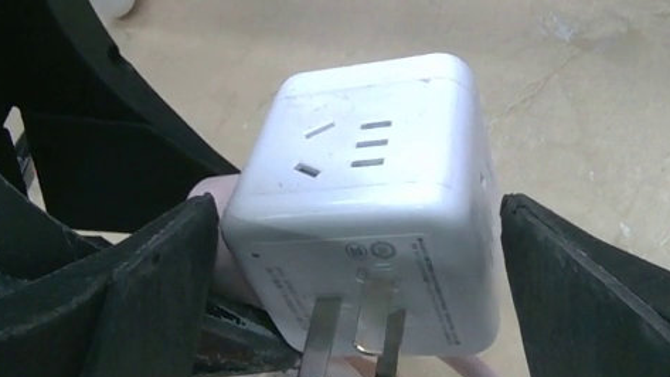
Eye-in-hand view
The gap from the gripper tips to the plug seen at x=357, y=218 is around two centimetres.
